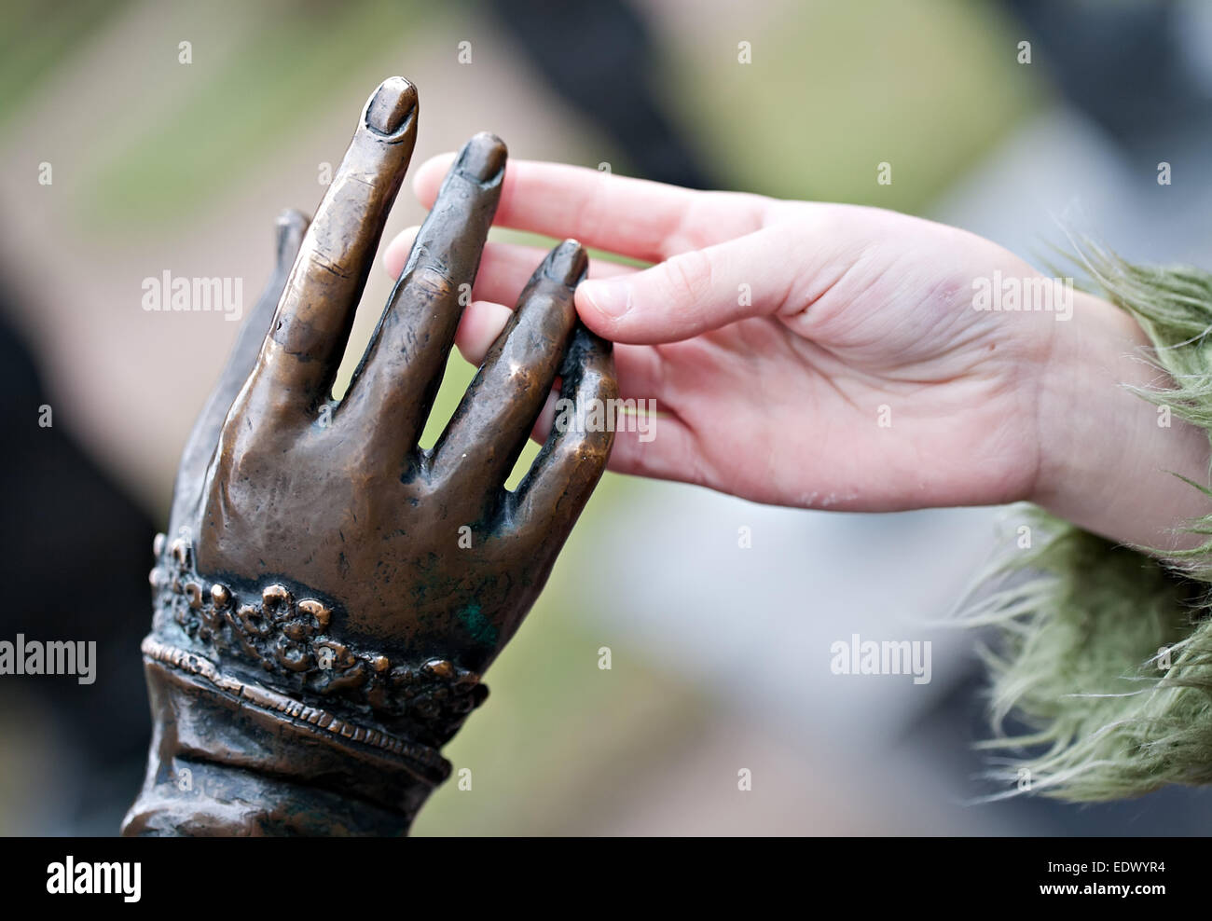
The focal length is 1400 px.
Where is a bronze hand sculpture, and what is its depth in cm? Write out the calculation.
Location: (360, 514)
Opposite edges: (257, 829), (481, 138)
Apparent size = sqrt((481 - 257)^2 + (829 - 138)^2) = 726 px
Physical size ≈ 21.0 cm
Depth = focal length * physical size / apparent size = 1400 * 21.0 / 726 = 40.5 cm
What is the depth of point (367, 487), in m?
0.394
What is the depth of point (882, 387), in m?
0.505
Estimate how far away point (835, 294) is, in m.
0.469
